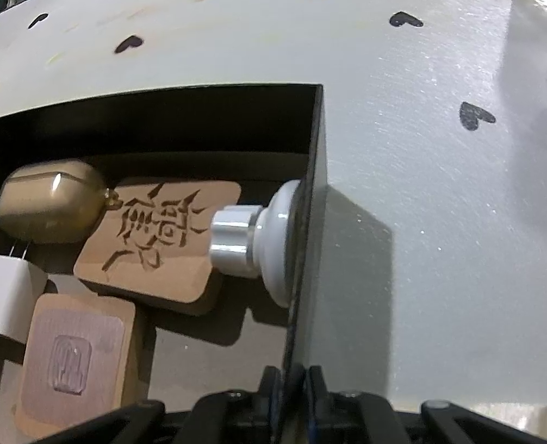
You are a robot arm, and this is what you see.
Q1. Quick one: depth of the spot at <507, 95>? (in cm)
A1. 23.1 cm or so.

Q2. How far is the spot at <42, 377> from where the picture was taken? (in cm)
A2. 16.1 cm, roughly.

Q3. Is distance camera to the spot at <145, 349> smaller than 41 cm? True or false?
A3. true

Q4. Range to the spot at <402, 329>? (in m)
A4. It's about 0.167 m away.

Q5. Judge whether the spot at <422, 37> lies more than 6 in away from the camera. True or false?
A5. true

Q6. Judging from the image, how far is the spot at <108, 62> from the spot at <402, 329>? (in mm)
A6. It's about 308 mm.

